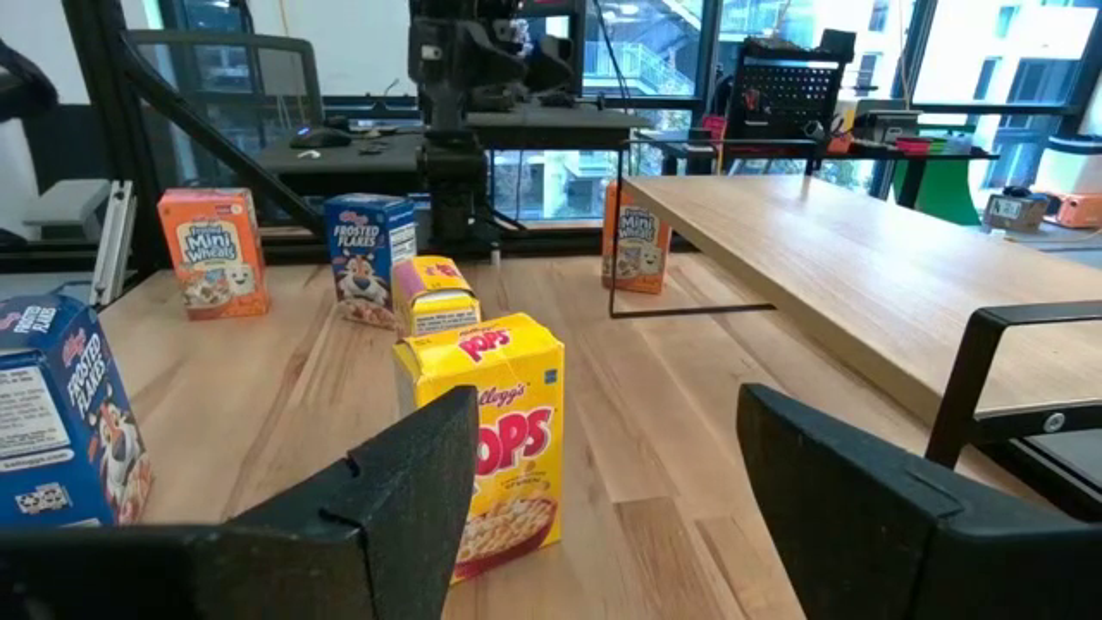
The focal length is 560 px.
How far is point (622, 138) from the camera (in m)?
1.104
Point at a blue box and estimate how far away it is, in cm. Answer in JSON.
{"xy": [369, 221], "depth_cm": 51.4}
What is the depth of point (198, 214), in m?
0.518
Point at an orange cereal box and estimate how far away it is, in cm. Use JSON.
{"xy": [209, 216], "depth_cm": 52.1}
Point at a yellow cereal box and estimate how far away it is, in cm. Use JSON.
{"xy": [434, 295], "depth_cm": 31.1}
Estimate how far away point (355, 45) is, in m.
3.135
